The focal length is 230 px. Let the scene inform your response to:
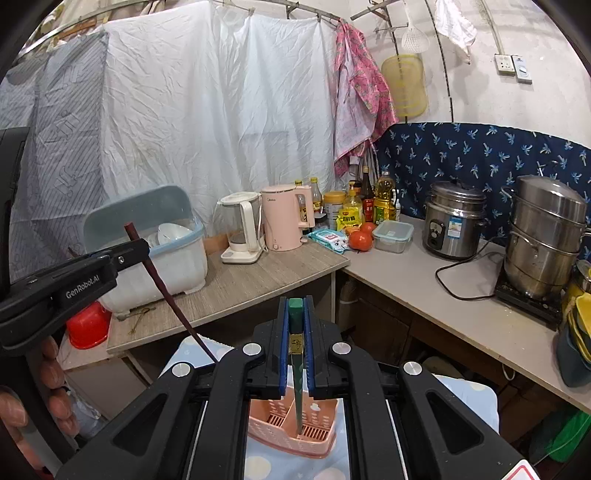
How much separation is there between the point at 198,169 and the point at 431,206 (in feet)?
2.873

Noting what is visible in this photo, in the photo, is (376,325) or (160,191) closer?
(160,191)

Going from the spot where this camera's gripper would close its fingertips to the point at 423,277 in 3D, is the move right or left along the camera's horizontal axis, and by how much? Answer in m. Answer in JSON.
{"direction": "right", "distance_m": 0.408}

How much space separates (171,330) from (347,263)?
1.930 ft

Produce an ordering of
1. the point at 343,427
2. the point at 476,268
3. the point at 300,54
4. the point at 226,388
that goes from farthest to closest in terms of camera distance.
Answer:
the point at 300,54, the point at 476,268, the point at 343,427, the point at 226,388

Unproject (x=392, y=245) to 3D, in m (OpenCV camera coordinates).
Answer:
(0.358, -0.010, 0.815)

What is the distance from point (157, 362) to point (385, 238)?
91.4cm

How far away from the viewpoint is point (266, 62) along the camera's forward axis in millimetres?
758

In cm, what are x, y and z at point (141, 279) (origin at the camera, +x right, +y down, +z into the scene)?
(-42.8, 8.6, 52.0)

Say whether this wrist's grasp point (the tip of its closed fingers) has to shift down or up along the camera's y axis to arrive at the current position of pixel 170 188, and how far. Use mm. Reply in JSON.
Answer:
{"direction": "up", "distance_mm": 223}

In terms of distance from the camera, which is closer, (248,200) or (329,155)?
(248,200)

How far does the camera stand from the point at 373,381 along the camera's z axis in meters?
0.058

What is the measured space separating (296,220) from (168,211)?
0.464 metres

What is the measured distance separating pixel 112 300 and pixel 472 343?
0.959m

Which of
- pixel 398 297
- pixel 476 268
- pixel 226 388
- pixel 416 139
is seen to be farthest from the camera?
pixel 416 139

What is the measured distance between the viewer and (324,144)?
1032mm

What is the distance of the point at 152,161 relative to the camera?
65.9cm

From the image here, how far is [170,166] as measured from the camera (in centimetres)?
69.8

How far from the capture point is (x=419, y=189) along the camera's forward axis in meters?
1.068

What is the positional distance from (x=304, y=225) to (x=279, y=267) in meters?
0.197

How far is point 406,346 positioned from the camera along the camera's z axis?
773 millimetres

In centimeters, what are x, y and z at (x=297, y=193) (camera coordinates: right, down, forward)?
(0.0, -19.7, 80.6)

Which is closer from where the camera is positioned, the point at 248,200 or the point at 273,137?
the point at 248,200

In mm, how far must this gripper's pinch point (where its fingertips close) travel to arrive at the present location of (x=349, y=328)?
1019

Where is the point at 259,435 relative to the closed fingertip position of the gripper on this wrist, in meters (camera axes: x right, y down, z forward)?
(-0.063, 0.266, 0.147)

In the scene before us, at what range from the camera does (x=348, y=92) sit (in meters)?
0.967

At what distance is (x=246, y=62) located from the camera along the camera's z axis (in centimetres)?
71.5
